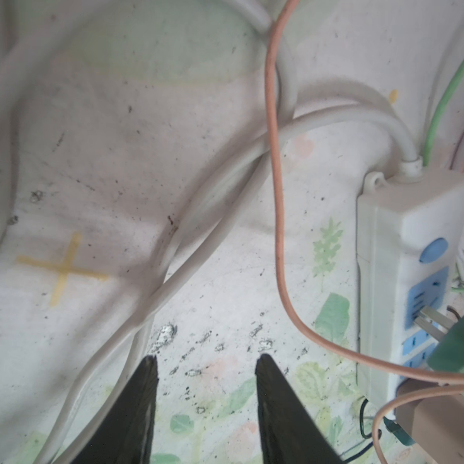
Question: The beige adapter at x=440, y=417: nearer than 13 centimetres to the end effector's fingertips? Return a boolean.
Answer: false

